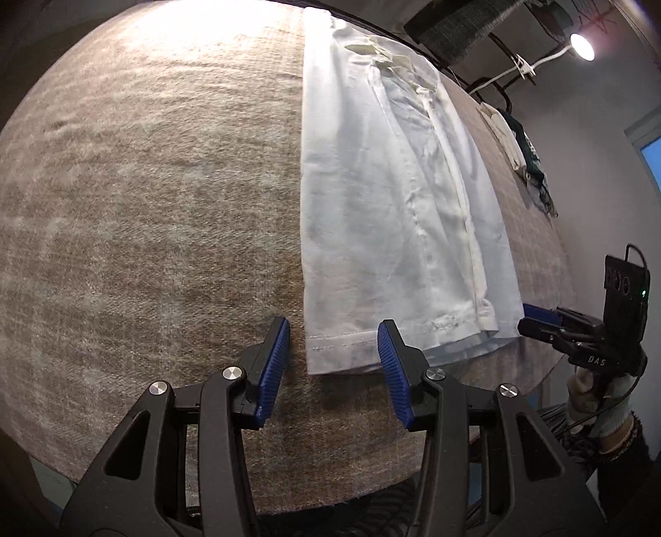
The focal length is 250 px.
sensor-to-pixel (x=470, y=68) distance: 114.6 cm
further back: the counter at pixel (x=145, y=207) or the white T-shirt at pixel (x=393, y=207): the white T-shirt
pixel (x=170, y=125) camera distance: 12.7 cm
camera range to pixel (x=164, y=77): 13.5 cm
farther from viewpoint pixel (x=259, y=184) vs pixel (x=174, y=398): pixel (x=259, y=184)
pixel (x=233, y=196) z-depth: 13.2 cm
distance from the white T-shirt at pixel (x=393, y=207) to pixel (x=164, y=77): 21.8 cm
